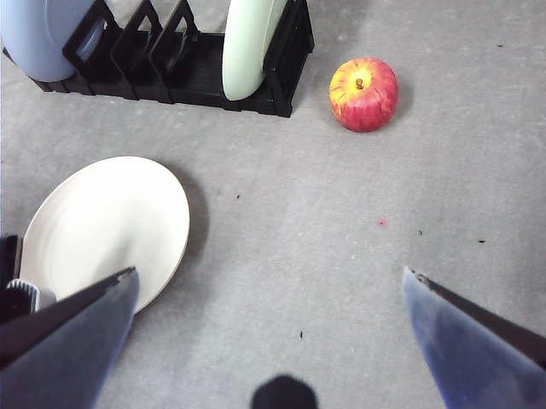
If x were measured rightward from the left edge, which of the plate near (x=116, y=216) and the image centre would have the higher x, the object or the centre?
The centre.
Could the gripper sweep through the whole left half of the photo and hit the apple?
No.
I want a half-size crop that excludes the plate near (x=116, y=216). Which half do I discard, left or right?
Left.
